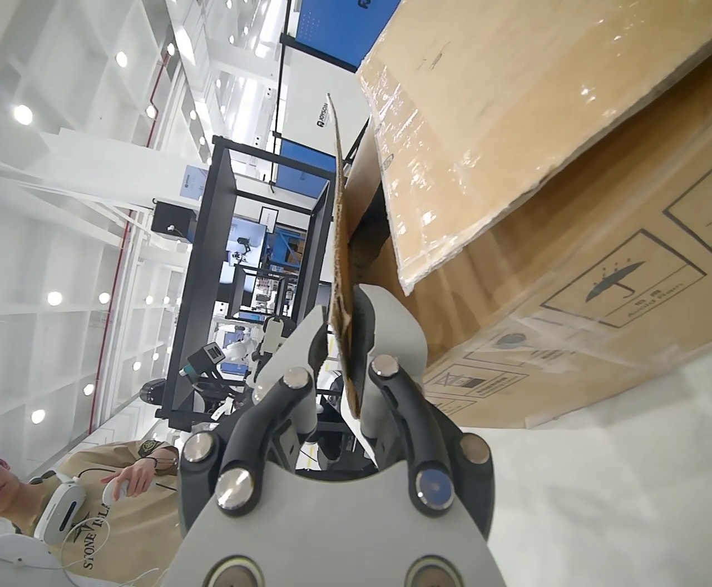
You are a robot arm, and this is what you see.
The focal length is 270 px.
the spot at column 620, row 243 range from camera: 2.7 inches
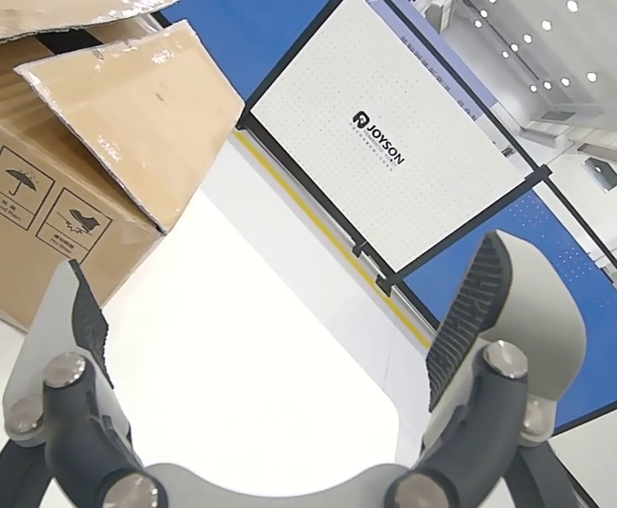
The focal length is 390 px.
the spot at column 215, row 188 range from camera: 74.2 inches
